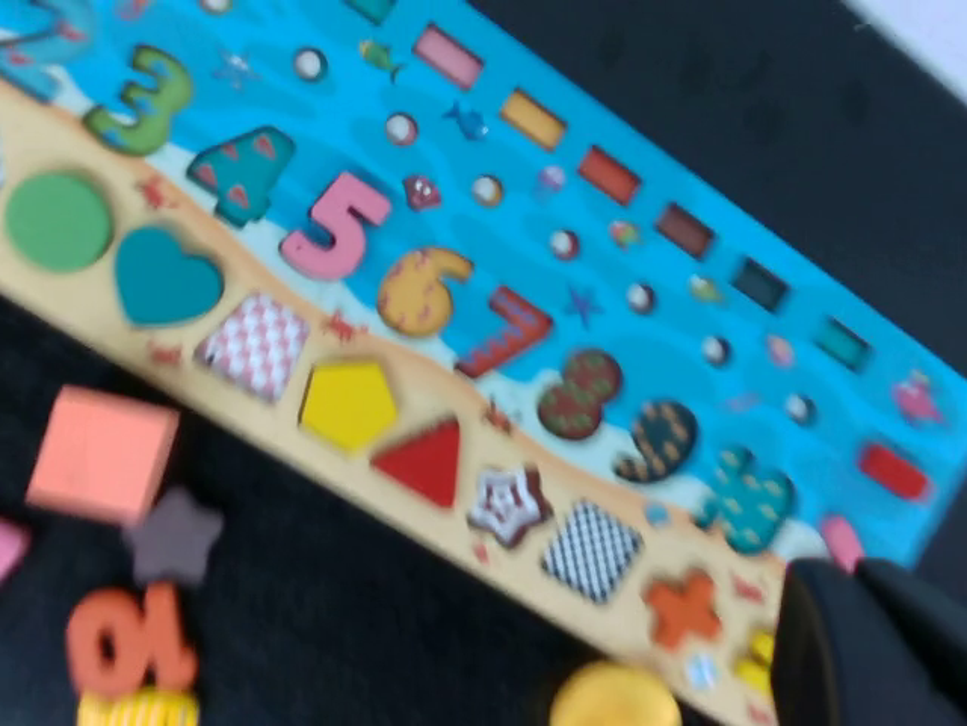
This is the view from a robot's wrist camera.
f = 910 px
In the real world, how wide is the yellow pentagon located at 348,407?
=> 3.6cm
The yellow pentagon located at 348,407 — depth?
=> 35.7cm
